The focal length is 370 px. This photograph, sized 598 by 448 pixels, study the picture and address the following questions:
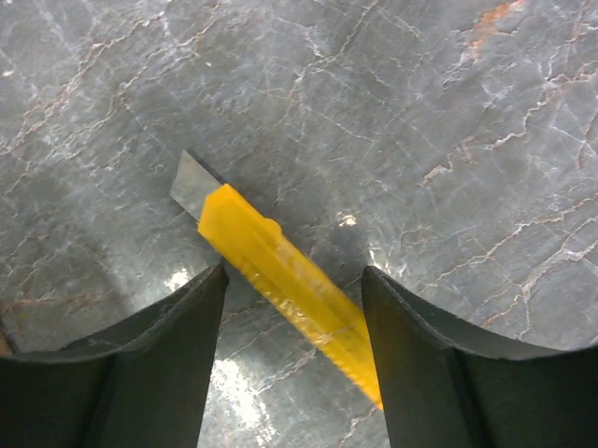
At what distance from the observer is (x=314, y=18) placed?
150 mm

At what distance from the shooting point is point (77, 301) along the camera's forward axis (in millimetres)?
154

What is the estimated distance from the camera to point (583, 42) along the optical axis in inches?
5.94

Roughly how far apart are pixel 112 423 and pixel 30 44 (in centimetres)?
16.0

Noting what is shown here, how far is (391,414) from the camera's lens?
0.357 feet

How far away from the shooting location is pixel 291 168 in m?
0.152

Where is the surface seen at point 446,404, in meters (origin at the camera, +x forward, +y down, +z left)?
(0.069, 0.034, -0.028)

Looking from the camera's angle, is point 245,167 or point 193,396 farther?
point 245,167

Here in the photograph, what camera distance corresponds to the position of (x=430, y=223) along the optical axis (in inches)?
6.05

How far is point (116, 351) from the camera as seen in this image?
68mm

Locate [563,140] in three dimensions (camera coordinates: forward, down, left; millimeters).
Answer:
(153, -36, -113)

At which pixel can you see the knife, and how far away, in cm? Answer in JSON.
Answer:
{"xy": [280, 280], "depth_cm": 14.4}

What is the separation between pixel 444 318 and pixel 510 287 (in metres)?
0.084

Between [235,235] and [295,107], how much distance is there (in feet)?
0.191

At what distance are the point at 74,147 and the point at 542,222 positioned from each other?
0.657ft

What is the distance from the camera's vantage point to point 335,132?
15.2cm

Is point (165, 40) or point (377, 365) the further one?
point (165, 40)

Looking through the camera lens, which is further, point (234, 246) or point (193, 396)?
point (234, 246)
